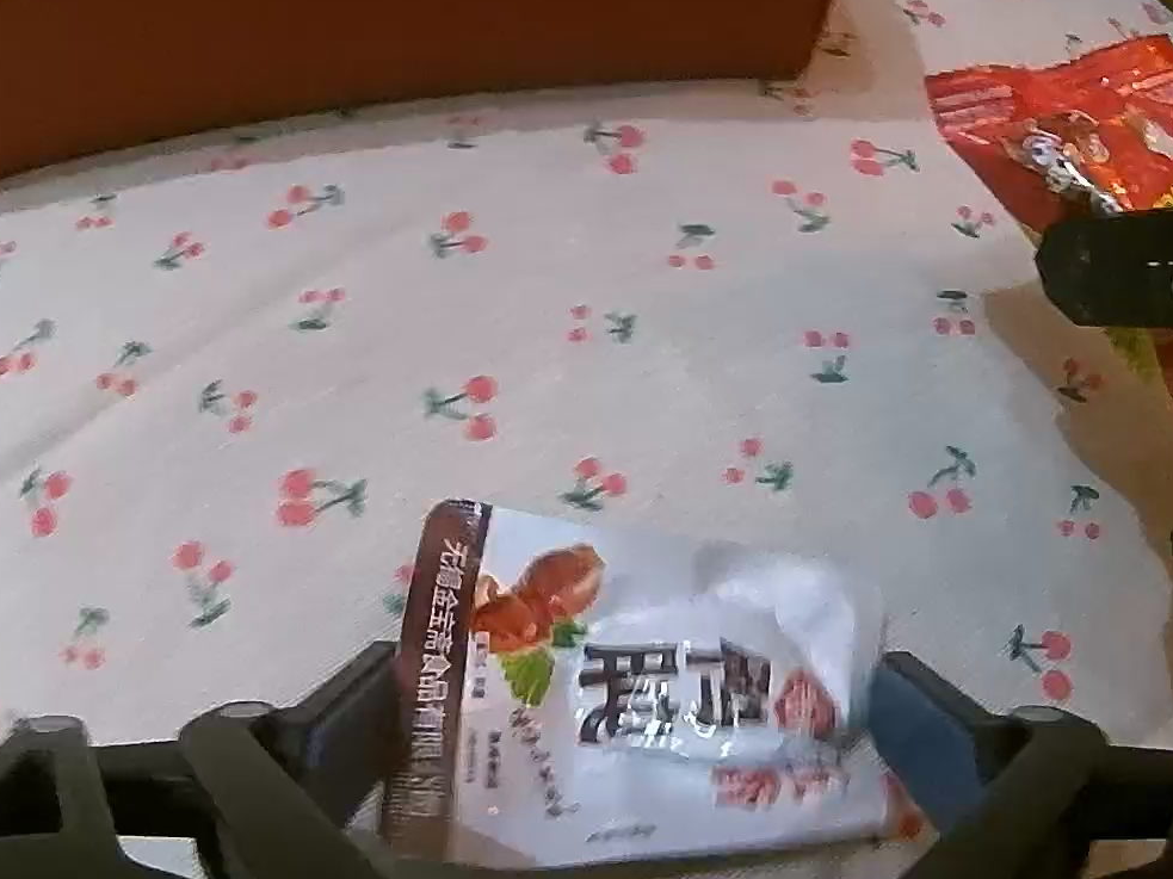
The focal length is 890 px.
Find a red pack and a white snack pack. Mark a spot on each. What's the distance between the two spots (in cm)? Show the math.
Red pack: at (1117, 129), depth ≈ 13.9 cm
White snack pack: at (606, 694), depth ≈ 14.0 cm
Gap in the image plane ≈ 13.6 cm
Depth gap = 14.0 − 13.9 = 0.1 cm
Distance = √(gap in the image plane² + depth gap²) = √(13.6² + 0.1²) = 13.6 cm
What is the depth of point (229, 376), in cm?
17.8
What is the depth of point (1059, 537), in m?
0.174
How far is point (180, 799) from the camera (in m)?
0.083
